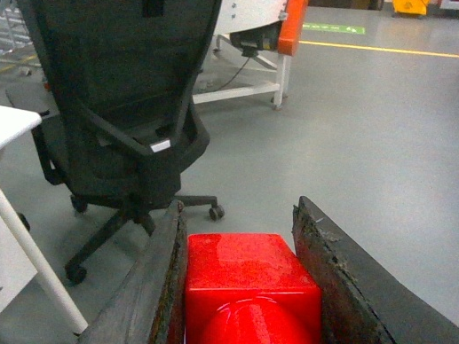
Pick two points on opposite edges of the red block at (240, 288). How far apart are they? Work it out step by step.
Actual size ~ 3.0 cm
Edge pixels: (185, 288), (319, 288)
Size in pixels = 319 - 185 = 134 px
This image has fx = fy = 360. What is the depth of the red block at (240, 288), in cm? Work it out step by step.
Distance from the camera = focal length * actual size / size in pixels = 360 * 3.0 / 134 = 8.1 cm
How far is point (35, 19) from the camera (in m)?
0.688
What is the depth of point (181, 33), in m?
0.935
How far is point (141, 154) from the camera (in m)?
0.942
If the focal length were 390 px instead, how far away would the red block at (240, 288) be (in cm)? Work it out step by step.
Distance from the camera = focal length * actual size / size in pixels = 390 * 3.0 / 134 = 8.7 cm
